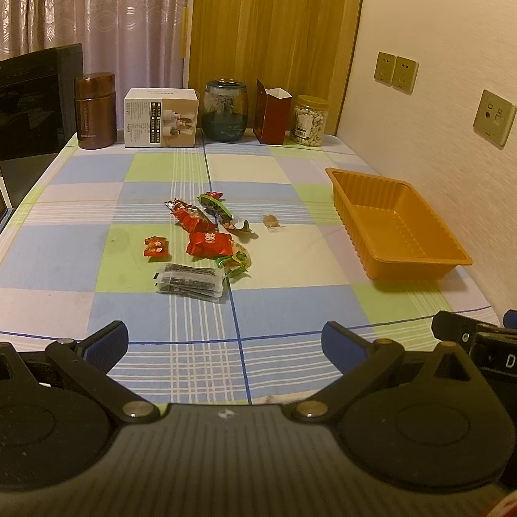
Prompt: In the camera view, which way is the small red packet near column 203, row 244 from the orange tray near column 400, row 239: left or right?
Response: left

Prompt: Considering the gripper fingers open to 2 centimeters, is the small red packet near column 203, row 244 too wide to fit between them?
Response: yes

